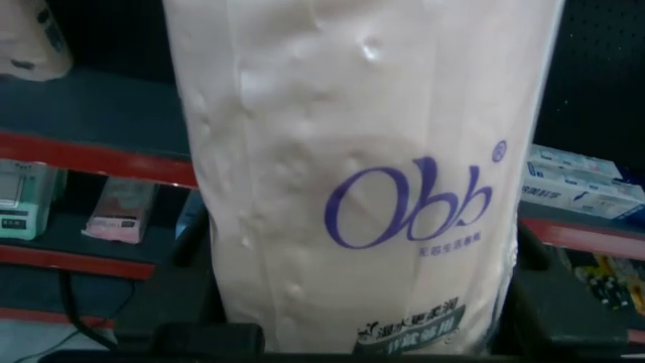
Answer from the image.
Q1. What distance is the spot at pixel (x=50, y=344) from the camera at? Give it in centimeters.
A1. 97.9

Q2. From the camera, how far is the spot at pixel (x=133, y=149)? Give it in centimeters.
A2. 44.0

Q3. Estimate the camera's range to the spot at pixel (x=543, y=229). Give it in centimeters.
A3. 50.1

